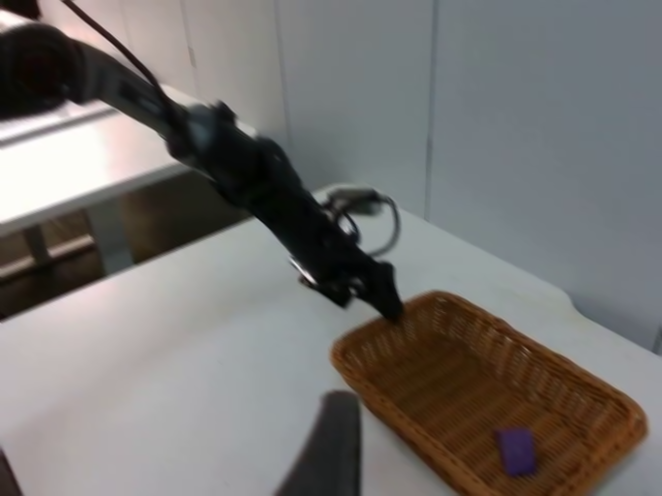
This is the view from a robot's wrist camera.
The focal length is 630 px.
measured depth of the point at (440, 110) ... 96cm
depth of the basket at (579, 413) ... 67cm
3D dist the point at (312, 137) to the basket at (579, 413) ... 78cm
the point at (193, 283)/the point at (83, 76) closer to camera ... the point at (83, 76)
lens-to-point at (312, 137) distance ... 126cm
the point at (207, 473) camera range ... 66cm
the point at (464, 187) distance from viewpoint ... 98cm
